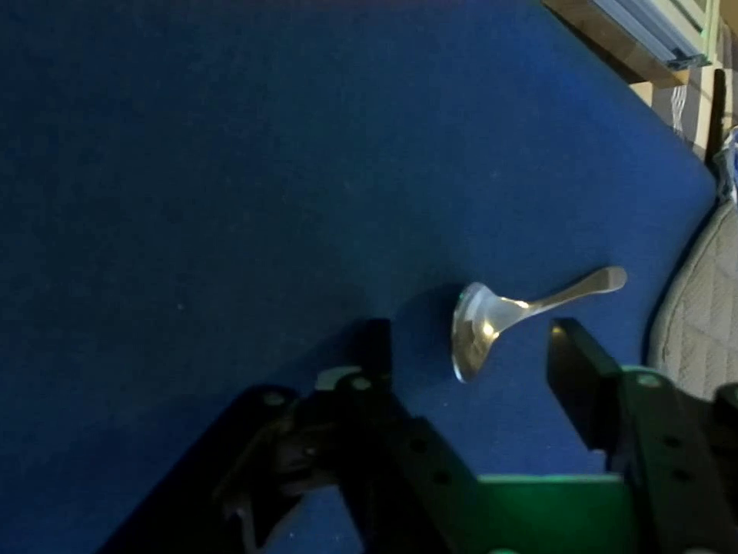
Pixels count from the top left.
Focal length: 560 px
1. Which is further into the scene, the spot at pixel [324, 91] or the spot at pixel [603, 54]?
The more distant is the spot at pixel [603, 54].
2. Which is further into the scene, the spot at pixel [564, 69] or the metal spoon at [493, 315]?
The more distant is the spot at pixel [564, 69].
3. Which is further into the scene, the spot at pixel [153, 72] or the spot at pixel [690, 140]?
The more distant is the spot at pixel [690, 140].
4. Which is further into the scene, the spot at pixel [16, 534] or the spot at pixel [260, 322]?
The more distant is the spot at pixel [260, 322].
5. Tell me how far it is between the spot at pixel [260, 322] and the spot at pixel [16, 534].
Approximately 6.2 centimetres.
